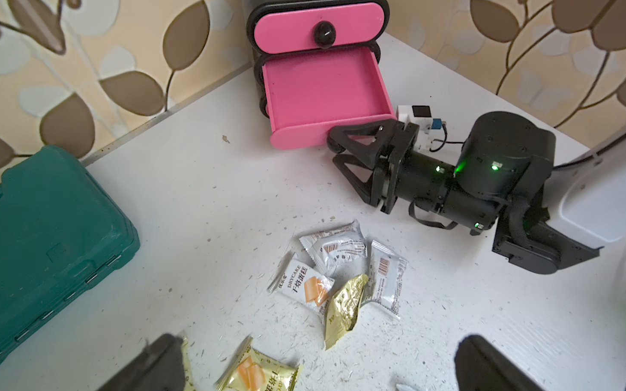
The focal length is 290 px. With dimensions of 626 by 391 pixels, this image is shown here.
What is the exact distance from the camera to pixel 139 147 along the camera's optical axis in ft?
1.537

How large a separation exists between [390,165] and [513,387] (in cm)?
27.0

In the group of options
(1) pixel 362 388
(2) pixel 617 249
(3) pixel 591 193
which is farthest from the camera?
(2) pixel 617 249

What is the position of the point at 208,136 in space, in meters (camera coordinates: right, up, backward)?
(-0.174, 0.092, -0.482)

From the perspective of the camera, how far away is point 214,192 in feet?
1.417

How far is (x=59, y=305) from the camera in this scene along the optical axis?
1.090 feet

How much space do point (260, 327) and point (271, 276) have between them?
57mm

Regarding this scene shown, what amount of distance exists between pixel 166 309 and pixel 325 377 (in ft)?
0.658

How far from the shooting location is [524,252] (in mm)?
278

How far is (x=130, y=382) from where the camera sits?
2.97 inches

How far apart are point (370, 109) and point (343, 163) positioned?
0.306 feet

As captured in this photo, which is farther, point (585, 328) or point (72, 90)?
point (72, 90)

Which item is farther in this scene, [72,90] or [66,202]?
[72,90]

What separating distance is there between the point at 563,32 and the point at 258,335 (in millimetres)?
668

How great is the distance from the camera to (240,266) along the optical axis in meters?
0.379

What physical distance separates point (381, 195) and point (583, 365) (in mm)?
297

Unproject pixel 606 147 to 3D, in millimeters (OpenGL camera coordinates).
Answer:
(232, 36, -217)

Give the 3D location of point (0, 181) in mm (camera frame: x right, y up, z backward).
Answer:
(-433, 19, -410)

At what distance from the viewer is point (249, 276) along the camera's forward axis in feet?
1.224

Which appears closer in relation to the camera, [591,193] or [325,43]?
[591,193]

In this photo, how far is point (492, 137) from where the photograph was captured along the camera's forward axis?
0.252 m

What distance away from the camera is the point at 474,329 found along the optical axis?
34.7 cm

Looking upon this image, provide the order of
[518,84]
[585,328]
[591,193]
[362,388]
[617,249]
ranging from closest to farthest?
[591,193] < [362,388] < [585,328] < [617,249] < [518,84]
